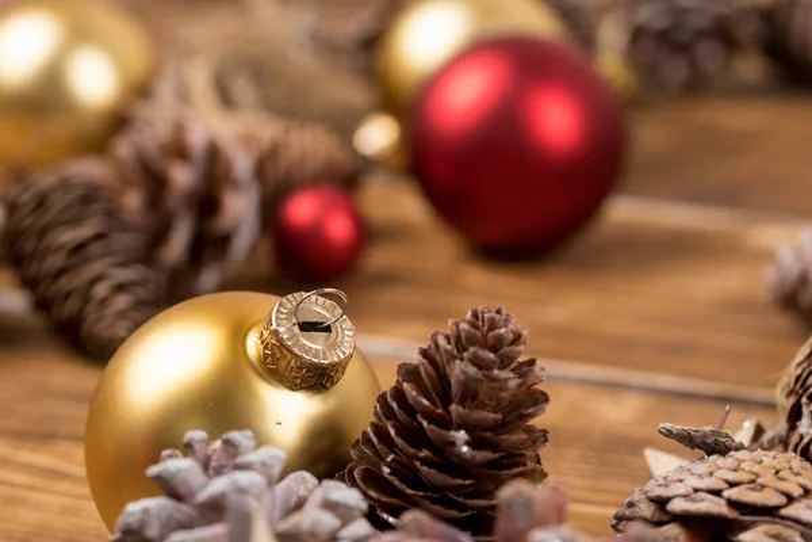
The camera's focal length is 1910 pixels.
So how far away from us is the pine cone at <455, 427> in this picture?
About 35.1 cm from the camera.
So how far away from us is the gold ornament cap at <307, 340> in this picture?
About 36.1 cm from the camera.
So how far away from us is the red christmas ball ornament at <517, 142> in this picture?
About 56.0 cm from the camera.
